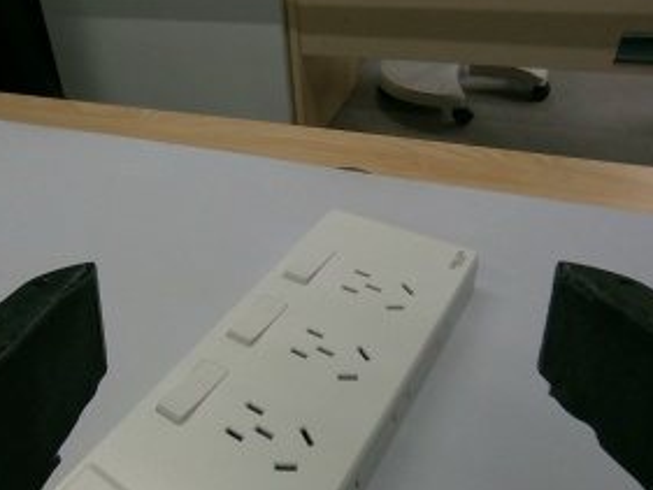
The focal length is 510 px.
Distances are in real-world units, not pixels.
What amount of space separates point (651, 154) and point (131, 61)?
160.8 centimetres

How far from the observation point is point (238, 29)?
141.4 centimetres

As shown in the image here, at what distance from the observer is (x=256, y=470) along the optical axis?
173 mm

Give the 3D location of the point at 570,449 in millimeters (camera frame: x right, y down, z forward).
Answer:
(95, 80, 205)

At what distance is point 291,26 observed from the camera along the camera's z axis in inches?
55.04

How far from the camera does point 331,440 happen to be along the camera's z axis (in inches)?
7.15

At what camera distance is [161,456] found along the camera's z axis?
17.6 cm

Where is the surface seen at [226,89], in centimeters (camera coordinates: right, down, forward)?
(-30.8, -47.7, 153.0)

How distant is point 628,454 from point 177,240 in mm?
276

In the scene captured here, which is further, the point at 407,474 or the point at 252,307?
the point at 252,307

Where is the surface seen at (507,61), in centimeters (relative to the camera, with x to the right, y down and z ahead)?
(45.7, -46.8, 133.7)

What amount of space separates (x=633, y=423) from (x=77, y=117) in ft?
1.86

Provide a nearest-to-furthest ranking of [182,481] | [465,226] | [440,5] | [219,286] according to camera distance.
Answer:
1. [182,481]
2. [219,286]
3. [465,226]
4. [440,5]

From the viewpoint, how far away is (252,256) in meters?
0.30

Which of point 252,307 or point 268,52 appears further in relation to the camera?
point 268,52

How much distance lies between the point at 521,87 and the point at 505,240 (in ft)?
6.06

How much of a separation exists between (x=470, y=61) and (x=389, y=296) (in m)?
1.28

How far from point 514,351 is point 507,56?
4.141 feet

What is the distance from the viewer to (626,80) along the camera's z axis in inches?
79.71

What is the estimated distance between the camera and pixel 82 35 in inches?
60.87

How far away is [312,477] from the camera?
0.561 feet

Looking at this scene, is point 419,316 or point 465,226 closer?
point 419,316

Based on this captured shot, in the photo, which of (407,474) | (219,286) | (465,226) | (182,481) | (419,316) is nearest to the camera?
(182,481)
